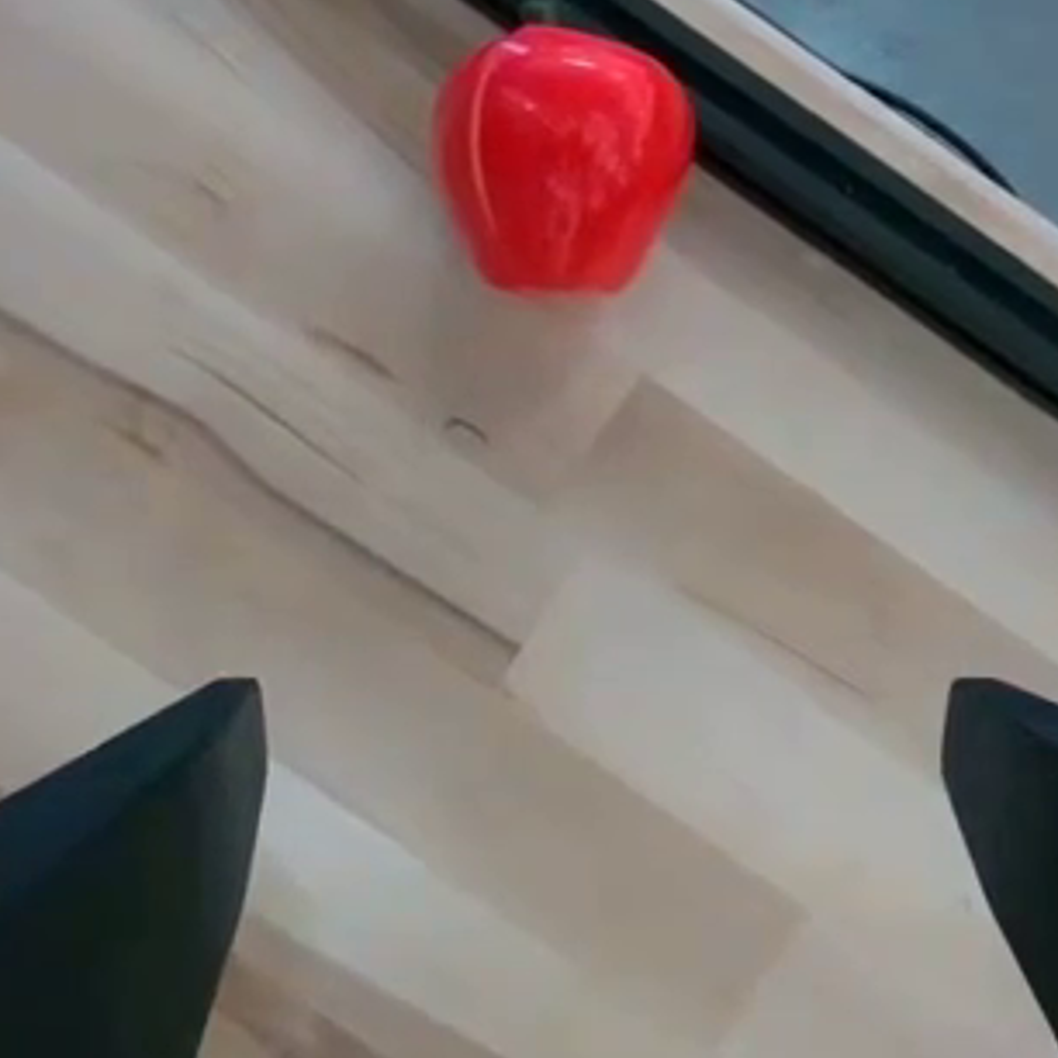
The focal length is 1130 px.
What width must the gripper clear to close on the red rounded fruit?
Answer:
0.057 m
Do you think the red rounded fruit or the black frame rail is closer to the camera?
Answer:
the red rounded fruit
